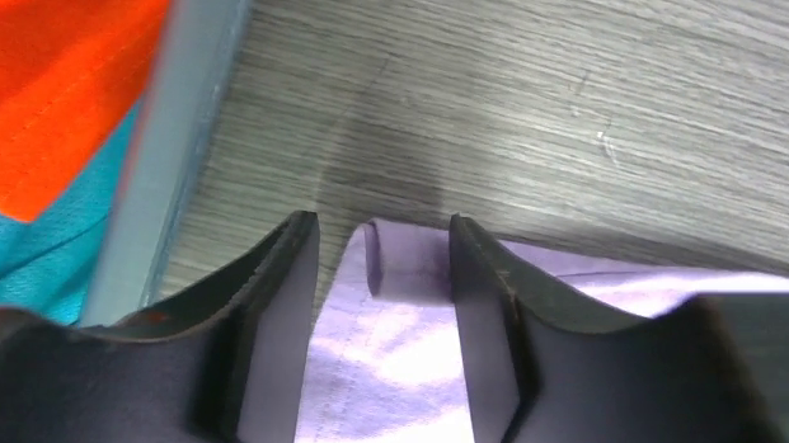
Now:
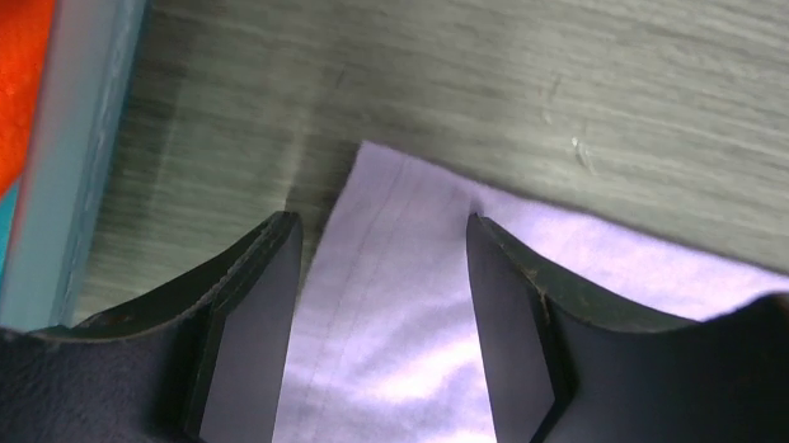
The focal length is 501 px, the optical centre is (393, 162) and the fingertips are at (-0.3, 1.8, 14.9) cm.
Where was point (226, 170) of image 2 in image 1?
[273, 150]
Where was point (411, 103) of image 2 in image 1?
[447, 92]
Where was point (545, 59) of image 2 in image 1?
[575, 55]
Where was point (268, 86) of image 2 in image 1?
[316, 73]
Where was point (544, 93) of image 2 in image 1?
[573, 87]
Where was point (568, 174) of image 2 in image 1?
[593, 165]
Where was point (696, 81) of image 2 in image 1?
[716, 81]
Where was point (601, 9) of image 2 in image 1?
[629, 10]
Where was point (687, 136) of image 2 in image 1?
[706, 133]
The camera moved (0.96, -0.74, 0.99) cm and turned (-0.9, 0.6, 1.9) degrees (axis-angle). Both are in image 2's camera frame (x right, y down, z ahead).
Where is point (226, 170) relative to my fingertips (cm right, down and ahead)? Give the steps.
Same point in image 1: (273, 150)
Lens distortion: small
With the camera's turn undone = (273, 150) rotated by (0.9, -0.6, -1.9) degrees = (267, 146)
Parallax in x = 267 - 226 = 41 px
Pixels from centre = 267 - 393 = -126 px
Depth = (focal length * move right - pixels from centre * move ahead) / parallax = (501 * 0.96 - (-126) * 0.99) / 41 = (480.96 - (-124.74)) / 41 = 605.7 / 41 = 14.8 cm
Right of the camera = (x - centre x) * depth / focal length = (226 - 393) * 14.8 / 501 = -4.9 cm
Down from the camera = (y - centre y) * depth / focal length = (170 - 162) * 14.8 / 501 = 0.2 cm
Offset = (right, down, depth) - fingertips = (-4.9, 0.2, 14.8) - (-0.3, 1.8, 14.9) = (-4.6, -1.6, -0.1) cm
If I closed now, would that point be between the fingertips? maybe
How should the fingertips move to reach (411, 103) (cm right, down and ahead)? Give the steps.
Same point in image 1: (447, 92)
Lens distortion: small
With the camera's turn undone = (447, 92) rotated by (0.9, -0.6, -1.9) degrees = (439, 82)
Parallax in x = 439 - 411 = 28 px
Pixels from centre = 439 - 393 = 46 px
Depth = (focal length * move right - pixels from centre * move ahead) / parallax = (501 * 0.96 - 46 * 0.99) / 28 = (480.96 - 45.54) / 28 = 435.42 / 28 = 15.6 cm
Right of the camera = (x - centre x) * depth / focal length = (411 - 393) * 15.6 / 501 = 0.6 cm
Down from the camera = (y - centre y) * depth / focal length = (103 - 162) * 15.6 / 501 = -1.8 cm
Offset = (right, down, depth) - fingertips = (0.6, -1.8, 15.6) - (-0.3, 1.8, 14.9) = (0.9, -3.6, 0.7) cm
If I closed now, would that point be between the fingertips? no
